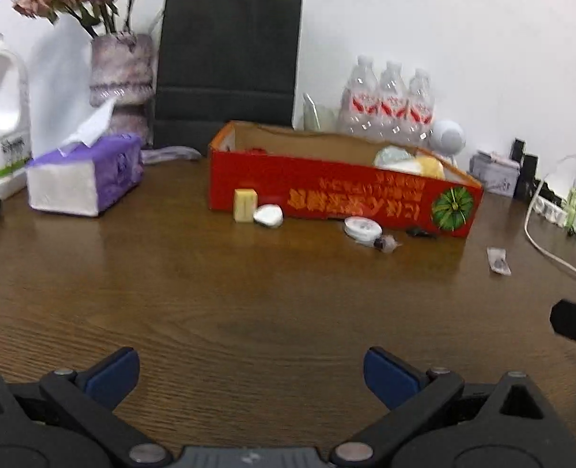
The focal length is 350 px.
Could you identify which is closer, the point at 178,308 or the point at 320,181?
the point at 178,308

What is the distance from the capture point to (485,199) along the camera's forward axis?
25.05 inches

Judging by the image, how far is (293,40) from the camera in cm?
55.9

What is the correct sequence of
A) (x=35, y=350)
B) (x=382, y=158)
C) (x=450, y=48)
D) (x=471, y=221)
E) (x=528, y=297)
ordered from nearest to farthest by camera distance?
(x=35, y=350) → (x=528, y=297) → (x=471, y=221) → (x=382, y=158) → (x=450, y=48)

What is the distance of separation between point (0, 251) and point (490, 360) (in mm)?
440

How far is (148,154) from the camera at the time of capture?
1.824 feet

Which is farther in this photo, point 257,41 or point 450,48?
point 450,48

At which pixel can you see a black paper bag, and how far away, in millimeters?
[228, 64], 571 millimeters

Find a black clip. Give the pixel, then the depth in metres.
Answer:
[419,232], 0.394 metres

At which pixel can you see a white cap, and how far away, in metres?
(268, 216), 0.368 metres

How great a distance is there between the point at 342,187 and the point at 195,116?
35.1 centimetres

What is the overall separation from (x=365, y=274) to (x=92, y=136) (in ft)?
1.04

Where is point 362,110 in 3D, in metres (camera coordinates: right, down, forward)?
(0.153, -0.248, 0.668)

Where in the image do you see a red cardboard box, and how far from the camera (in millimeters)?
(329, 192), 384 millimeters

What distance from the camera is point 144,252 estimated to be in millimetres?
292

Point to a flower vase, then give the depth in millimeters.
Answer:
[121,83], 564 millimeters

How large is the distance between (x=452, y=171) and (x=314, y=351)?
381 mm

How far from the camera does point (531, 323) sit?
0.26 meters

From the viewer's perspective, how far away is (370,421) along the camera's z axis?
0.543 feet

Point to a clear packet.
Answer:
(497, 260)

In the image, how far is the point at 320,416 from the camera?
0.17 meters

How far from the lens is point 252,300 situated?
0.25m

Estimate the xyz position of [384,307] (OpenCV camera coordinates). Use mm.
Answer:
(76, 55, 263)
